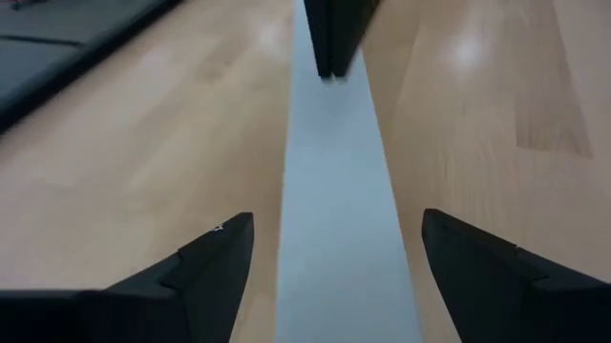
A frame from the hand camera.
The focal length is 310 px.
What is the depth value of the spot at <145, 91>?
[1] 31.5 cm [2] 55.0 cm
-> [1] 31.5 cm
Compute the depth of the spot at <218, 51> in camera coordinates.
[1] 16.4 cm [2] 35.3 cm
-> [2] 35.3 cm
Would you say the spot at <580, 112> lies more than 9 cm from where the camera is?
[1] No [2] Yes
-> [2] Yes
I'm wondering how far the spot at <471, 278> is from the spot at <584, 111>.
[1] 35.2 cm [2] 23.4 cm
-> [2] 23.4 cm
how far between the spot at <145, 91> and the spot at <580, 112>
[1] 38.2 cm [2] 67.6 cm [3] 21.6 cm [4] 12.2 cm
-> [1] 38.2 cm
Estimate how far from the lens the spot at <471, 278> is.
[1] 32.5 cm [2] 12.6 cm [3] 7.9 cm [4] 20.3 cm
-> [3] 7.9 cm
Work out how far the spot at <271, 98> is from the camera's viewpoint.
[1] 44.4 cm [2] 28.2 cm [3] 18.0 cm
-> [2] 28.2 cm
